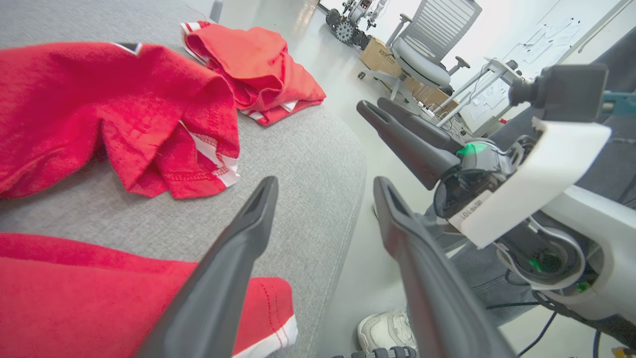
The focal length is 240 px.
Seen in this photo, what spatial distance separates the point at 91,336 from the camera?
7.6 cm

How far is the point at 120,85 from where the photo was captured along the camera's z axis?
13.0cm

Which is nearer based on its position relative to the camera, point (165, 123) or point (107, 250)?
point (107, 250)

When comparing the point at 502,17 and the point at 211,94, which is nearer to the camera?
the point at 211,94

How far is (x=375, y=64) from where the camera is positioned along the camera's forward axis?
8.306 feet

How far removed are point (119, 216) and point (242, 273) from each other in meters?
0.113

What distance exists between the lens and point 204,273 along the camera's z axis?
0.207 feet

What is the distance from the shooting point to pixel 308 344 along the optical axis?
0.170 m

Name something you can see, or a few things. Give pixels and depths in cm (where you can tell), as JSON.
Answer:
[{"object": "office chair", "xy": [427, 49], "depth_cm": 200.7}, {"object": "pale shoe", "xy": [385, 328]}]

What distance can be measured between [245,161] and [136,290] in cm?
14.6

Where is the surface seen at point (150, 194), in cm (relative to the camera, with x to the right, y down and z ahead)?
(-10.8, 1.7, 15.0)

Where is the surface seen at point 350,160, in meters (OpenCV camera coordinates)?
(0.045, -0.012, 0.362)

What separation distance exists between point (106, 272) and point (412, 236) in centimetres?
11.4

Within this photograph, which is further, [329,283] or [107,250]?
[329,283]

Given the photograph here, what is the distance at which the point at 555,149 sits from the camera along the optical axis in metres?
0.115

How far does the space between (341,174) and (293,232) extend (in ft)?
0.433

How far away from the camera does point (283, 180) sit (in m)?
0.242

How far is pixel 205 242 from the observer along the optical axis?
6.19 inches
